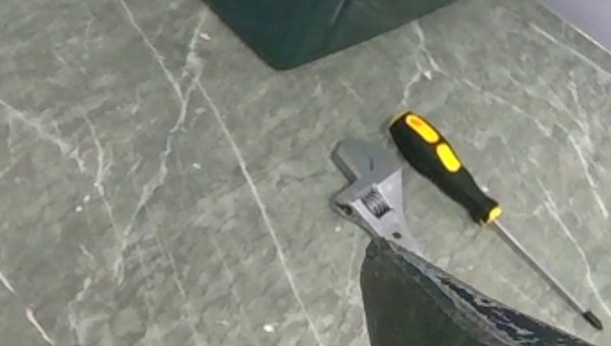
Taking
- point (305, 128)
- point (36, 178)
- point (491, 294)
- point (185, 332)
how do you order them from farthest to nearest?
point (305, 128) > point (491, 294) > point (36, 178) > point (185, 332)

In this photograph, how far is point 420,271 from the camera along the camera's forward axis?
12.5 centimetres

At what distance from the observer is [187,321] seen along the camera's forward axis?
469mm

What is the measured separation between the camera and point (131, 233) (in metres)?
0.495

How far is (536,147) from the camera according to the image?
668 mm

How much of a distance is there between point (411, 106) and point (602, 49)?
0.243 m

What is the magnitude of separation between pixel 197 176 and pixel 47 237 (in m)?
0.117

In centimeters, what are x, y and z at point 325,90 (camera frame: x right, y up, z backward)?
(1.3, 6.7, -63.8)

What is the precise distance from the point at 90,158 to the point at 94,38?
4.90 inches

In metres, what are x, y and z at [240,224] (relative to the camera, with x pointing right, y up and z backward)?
(-0.045, -0.035, -0.527)

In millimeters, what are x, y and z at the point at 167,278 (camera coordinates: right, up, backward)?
(-88, -67, -484)

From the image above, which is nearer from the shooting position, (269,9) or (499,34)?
(269,9)

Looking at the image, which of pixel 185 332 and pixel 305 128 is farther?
pixel 305 128

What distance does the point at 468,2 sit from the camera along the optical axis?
775 mm

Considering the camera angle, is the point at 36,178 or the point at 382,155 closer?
the point at 36,178

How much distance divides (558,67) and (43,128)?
0.471m

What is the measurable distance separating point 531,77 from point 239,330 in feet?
1.278

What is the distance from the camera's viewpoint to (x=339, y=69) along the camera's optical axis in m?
0.660

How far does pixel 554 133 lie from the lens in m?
0.688

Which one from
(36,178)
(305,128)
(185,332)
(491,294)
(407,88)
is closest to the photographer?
(185,332)

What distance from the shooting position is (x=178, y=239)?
50.4 centimetres

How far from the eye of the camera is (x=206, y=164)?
0.551m

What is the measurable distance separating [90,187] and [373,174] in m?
0.203
